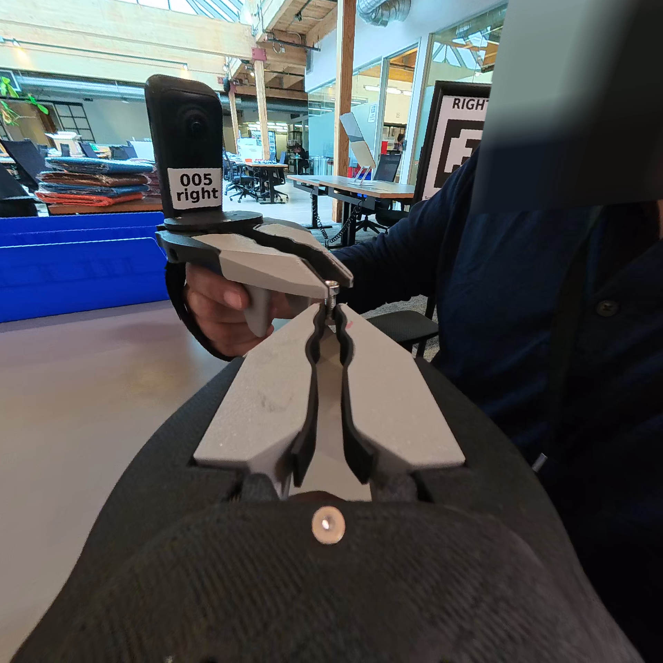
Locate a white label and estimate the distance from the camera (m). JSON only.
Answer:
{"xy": [194, 187], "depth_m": 0.211}

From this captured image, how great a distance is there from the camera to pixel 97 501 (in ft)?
0.632

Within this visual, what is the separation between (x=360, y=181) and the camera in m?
2.953

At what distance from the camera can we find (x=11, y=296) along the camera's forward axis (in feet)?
1.205

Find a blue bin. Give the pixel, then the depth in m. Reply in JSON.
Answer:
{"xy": [71, 269], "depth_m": 0.375}

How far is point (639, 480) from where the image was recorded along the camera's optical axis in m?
0.178

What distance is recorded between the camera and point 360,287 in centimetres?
39.3

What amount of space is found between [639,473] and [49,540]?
0.374 metres

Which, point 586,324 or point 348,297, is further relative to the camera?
point 348,297

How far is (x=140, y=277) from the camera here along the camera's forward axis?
41.6 centimetres

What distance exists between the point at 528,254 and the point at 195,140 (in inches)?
11.14

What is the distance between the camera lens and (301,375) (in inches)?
3.48

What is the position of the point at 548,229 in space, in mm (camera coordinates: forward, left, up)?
(238, -186, 87)

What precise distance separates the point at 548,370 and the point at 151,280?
0.503 metres

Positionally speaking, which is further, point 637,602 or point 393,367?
point 637,602

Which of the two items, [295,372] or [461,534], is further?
[295,372]

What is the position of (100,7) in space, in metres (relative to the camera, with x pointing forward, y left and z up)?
(4.591, 3.810, 5.343)

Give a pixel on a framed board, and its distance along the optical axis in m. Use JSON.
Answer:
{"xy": [462, 143], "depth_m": 0.703}

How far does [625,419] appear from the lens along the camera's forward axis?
186 millimetres

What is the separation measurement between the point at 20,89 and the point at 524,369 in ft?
28.297
